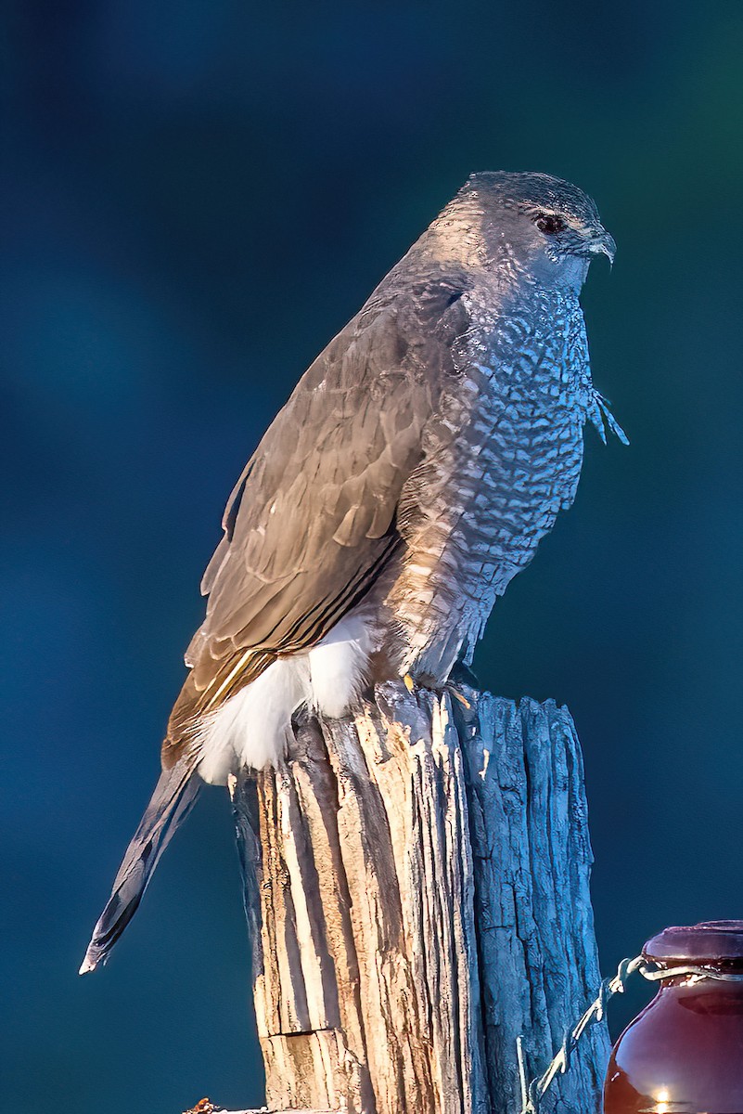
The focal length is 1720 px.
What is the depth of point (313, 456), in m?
0.735
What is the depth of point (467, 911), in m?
0.587
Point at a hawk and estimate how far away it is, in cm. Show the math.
Pixel: (391, 496)
Edge pixels: (80, 969), (581, 195)
Apparent size = √((581 − 80)² + (969 − 195)²) = 922 px
Real size ≈ 39.0 cm
Depth = focal length × real size / apparent size = 1720 × 39.0 / 922 = 72.8 cm
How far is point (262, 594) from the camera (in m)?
0.718
